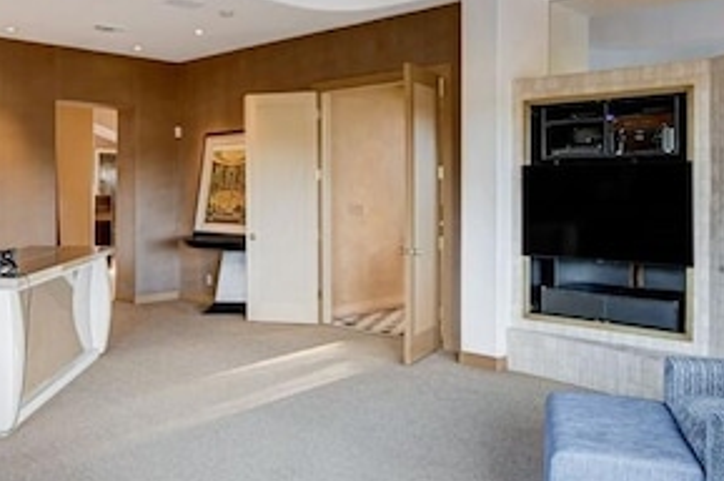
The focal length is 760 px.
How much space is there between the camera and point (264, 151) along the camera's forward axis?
24.6ft

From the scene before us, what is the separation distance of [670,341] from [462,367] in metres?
1.47

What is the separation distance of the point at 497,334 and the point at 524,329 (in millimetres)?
207

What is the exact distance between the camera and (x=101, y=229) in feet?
38.6

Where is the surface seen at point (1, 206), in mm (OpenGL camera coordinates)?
(-3629, 343, -7358)

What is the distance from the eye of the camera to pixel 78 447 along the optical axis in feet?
13.3

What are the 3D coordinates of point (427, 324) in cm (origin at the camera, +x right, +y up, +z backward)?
(50, -66, -640)

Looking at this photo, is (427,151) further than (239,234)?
No

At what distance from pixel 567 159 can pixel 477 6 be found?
136 centimetres

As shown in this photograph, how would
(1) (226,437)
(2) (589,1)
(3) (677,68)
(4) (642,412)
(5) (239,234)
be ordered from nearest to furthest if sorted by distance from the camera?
1. (4) (642,412)
2. (1) (226,437)
3. (3) (677,68)
4. (2) (589,1)
5. (5) (239,234)

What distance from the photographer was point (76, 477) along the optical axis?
3.66 meters

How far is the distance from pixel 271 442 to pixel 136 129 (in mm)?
5341

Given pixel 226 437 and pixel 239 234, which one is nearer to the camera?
pixel 226 437

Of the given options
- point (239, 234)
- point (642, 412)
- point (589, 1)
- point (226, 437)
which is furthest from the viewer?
point (239, 234)

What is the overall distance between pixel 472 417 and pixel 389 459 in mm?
905

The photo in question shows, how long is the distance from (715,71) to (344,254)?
13.8ft

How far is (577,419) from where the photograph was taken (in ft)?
10.8

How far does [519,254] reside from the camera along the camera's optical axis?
238 inches

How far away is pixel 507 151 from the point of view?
5964 mm

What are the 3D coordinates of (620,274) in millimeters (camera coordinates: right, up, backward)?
(1883, -226, -5910)

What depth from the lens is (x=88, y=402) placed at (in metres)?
4.84

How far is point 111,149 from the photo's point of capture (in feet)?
40.0

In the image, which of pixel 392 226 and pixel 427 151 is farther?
pixel 392 226
